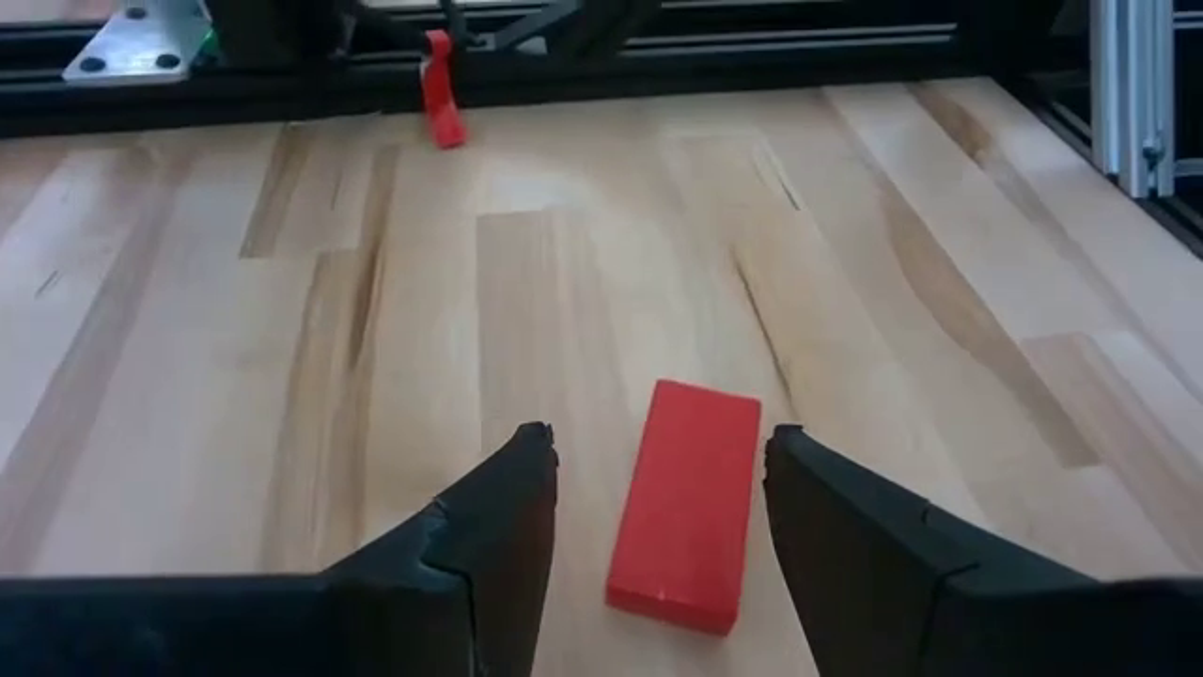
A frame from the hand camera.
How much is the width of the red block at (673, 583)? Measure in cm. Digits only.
3.0
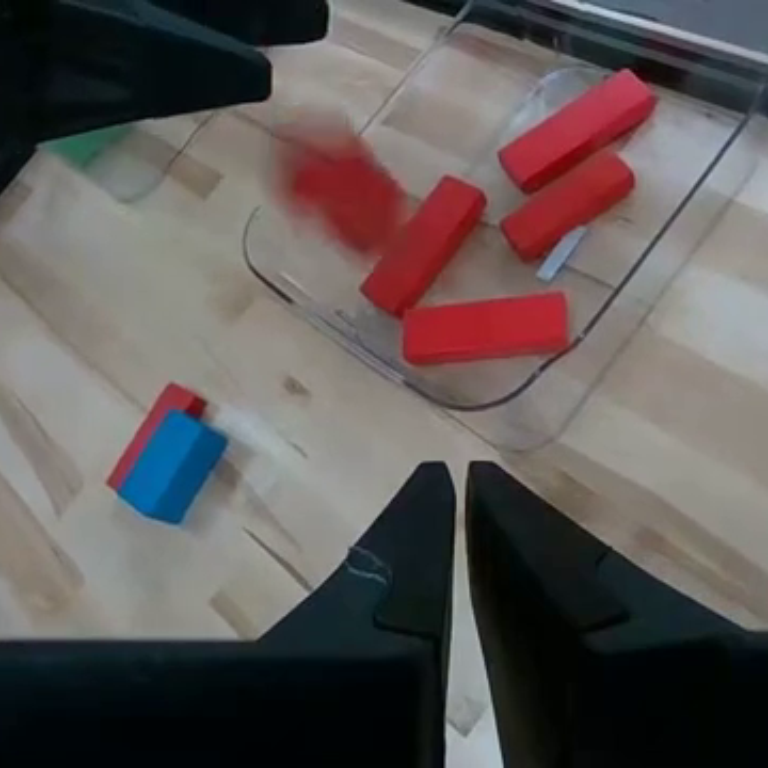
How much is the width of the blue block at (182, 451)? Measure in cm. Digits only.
3.8
